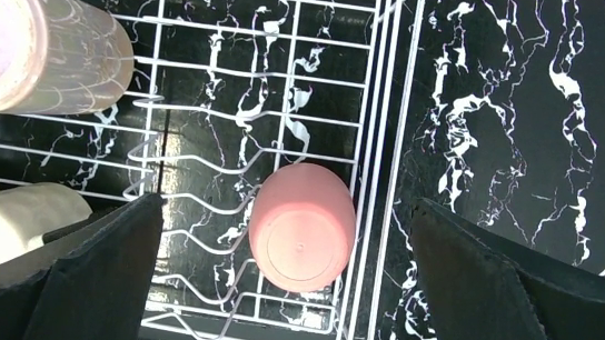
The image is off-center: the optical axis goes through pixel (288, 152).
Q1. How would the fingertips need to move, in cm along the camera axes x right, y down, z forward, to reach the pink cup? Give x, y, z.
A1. (0.9, 2.1, 9.0)

